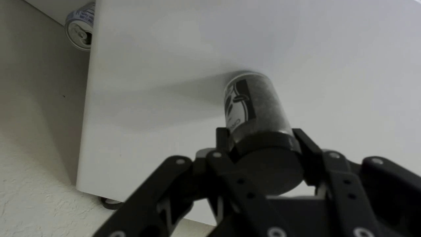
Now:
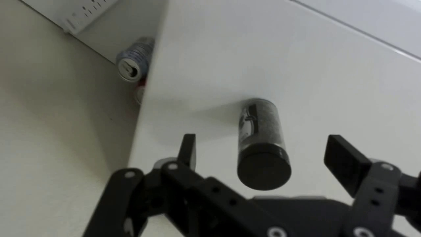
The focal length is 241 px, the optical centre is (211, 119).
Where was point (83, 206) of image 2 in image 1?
[26, 207]
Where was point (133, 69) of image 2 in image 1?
[87, 34]
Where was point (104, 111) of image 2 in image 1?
[54, 87]
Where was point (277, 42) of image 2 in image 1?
out of view
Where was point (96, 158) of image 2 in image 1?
[44, 146]
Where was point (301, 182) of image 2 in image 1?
hidden
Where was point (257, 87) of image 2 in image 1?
[244, 55]
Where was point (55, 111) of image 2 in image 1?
out of view
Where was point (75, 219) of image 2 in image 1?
[16, 225]
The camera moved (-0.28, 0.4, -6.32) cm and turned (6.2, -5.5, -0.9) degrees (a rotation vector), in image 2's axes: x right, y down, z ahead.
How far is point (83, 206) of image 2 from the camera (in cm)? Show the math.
Match in image 1: (26, 207)
Lens distortion: small
Without the rotation = (26, 207) rotated by (-6.2, 5.5, 0.9) degrees = (52, 228)
Disparity in x = 52 - 83 = -31 px
Pixels from centre = 52 - 211 = -159 px
Depth = (focal length * move right - pixels from centre * move ahead) / disparity = (241 * (-0.28) - (-159) * (-6.32)) / (-31) = (-67.48 - 1004.88) / (-31) = -1072.36 / (-31) = 34.6 cm
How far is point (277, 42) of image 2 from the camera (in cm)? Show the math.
Match in image 1: out of view, so can't triangulate
Depth ≈ 22.3 cm
